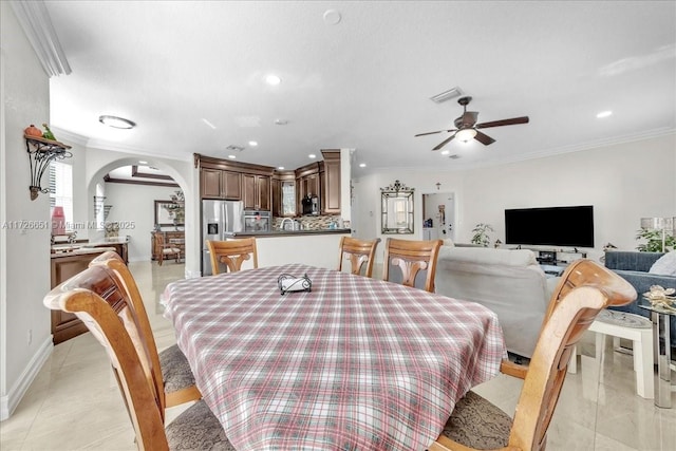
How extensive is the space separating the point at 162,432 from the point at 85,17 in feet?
8.60

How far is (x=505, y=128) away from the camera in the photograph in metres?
4.11

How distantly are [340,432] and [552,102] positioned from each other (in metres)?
4.17

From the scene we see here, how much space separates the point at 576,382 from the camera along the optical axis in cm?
192

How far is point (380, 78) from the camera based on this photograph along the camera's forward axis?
262 cm

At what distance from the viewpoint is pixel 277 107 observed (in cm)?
322

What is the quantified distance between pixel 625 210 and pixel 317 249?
5.25m

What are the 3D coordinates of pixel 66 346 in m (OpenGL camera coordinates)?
(-2.50, -1.11, -2.50)

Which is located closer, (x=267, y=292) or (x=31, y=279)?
(x=267, y=292)

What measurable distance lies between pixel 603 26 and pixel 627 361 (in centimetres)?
255

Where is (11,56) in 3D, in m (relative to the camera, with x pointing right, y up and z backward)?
(-2.11, 1.09, -1.75)

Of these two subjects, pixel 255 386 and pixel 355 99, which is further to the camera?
pixel 355 99

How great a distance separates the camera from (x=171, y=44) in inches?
83.5

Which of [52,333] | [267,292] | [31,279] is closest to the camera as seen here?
[267,292]

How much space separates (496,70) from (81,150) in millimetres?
5848

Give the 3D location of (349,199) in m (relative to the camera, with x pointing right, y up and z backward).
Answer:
(0.20, 0.47, -4.79)

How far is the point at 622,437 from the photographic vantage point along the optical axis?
1440 millimetres

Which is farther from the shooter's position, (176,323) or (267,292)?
(267,292)

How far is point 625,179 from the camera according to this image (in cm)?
460

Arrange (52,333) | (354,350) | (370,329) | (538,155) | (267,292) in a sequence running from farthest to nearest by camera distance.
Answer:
(538,155)
(52,333)
(267,292)
(370,329)
(354,350)

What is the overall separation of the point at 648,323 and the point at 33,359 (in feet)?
14.4

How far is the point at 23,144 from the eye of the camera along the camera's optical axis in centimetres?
191

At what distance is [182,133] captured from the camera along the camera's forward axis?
4117 millimetres
